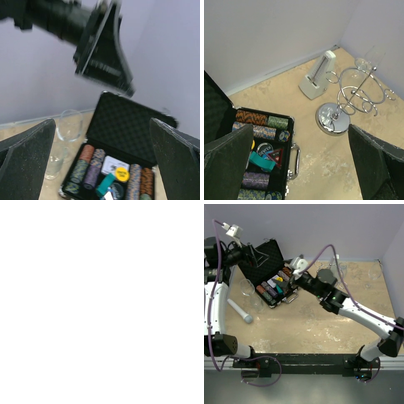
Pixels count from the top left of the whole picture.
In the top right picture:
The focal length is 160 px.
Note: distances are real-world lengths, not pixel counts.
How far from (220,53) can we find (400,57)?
0.80m

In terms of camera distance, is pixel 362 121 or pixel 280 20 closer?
pixel 280 20

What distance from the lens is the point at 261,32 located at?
55.9 centimetres

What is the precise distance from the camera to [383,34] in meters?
0.81

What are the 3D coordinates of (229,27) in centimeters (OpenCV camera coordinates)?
(-21.4, -20.8, 47.2)

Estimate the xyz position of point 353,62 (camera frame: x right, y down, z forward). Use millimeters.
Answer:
(285, -213, 929)

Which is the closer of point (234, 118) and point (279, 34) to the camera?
point (234, 118)

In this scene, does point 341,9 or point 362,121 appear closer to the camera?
point 362,121

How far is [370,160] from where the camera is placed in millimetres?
95

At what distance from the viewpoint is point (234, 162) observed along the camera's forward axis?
0.355 feet

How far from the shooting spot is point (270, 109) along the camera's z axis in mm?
627

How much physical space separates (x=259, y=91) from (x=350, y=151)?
424 millimetres

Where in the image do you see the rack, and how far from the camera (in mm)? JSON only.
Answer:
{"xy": [333, 121], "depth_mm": 642}

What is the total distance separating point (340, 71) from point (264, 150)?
0.56m

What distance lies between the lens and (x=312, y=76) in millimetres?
661

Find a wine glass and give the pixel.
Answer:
(368, 60)

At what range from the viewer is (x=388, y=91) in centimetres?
86.9

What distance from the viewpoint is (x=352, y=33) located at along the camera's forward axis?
0.94 m

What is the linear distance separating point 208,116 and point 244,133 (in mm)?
399
